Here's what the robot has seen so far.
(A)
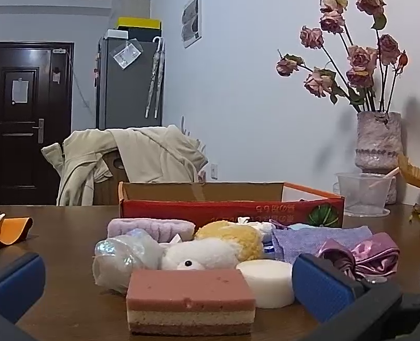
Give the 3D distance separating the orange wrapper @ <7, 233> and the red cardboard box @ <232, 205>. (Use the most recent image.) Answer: 0.33 meters
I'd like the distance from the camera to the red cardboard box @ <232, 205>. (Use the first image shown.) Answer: 0.52 meters
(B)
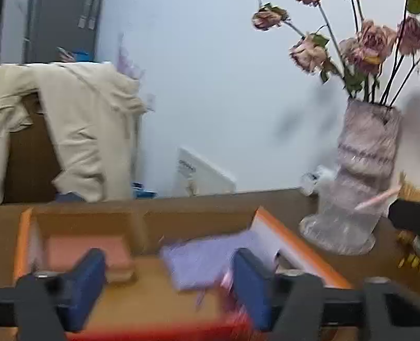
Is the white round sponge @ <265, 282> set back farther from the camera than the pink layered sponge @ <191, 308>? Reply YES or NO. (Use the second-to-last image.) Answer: YES
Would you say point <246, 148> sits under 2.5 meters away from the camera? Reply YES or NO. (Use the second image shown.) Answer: YES
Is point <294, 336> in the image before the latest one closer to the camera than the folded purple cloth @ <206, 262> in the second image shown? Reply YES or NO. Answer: YES
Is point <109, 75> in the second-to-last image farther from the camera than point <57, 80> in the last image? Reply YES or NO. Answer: YES
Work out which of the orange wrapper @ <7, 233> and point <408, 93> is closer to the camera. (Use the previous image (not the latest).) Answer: the orange wrapper @ <7, 233>
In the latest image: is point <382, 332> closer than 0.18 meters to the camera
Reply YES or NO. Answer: YES
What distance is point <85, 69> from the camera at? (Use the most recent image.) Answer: 1.11 meters
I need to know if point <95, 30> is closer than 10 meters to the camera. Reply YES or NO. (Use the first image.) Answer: YES
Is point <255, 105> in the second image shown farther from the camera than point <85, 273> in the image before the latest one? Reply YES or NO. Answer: YES
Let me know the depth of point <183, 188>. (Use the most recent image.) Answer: 1.68 meters
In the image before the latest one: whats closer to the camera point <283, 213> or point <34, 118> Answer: point <283, 213>
